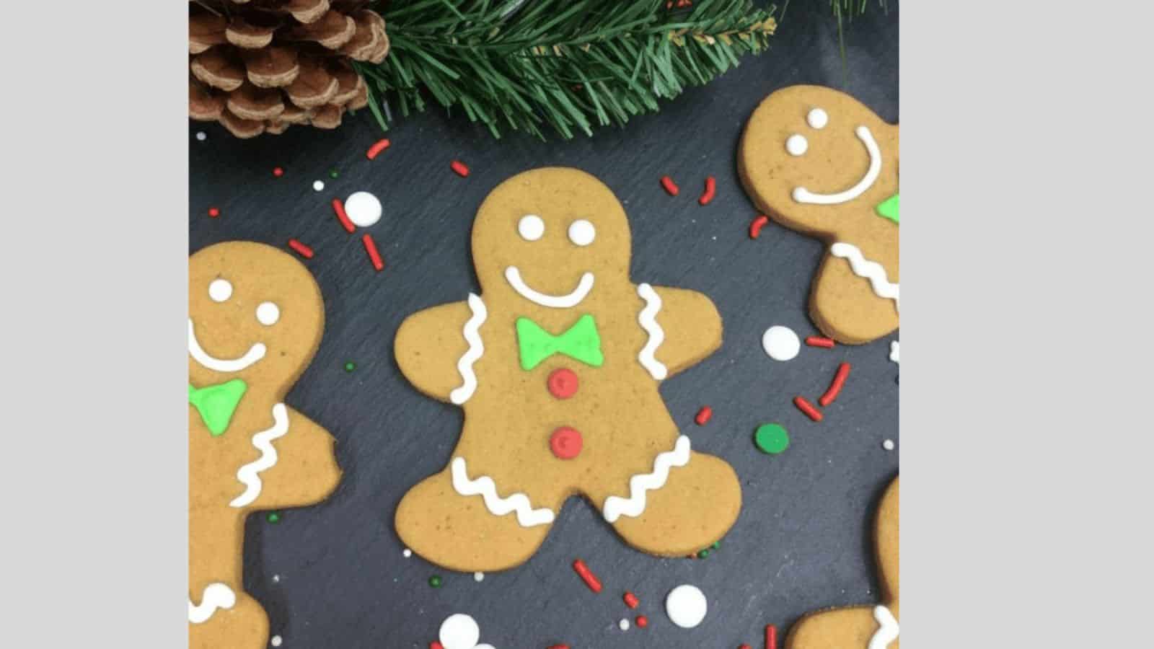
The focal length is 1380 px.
Distance between the gingerbread man cookie at pixel (x=247, y=422) and the white zigzag icing at pixel (x=471, y=351) please
A rough figure will do. Answer in a sentence.
The white zigzag icing at pixel (x=471, y=351) lies at a distance from the gingerbread man cookie at pixel (x=247, y=422) of about 6 cm.
Is the white zigzag icing at pixel (x=471, y=351) or the gingerbread man cookie at pixel (x=247, y=422) the larger object? Answer in a sentence.
Going by longest dimension, the larger of the gingerbread man cookie at pixel (x=247, y=422) and the white zigzag icing at pixel (x=471, y=351) is the gingerbread man cookie.
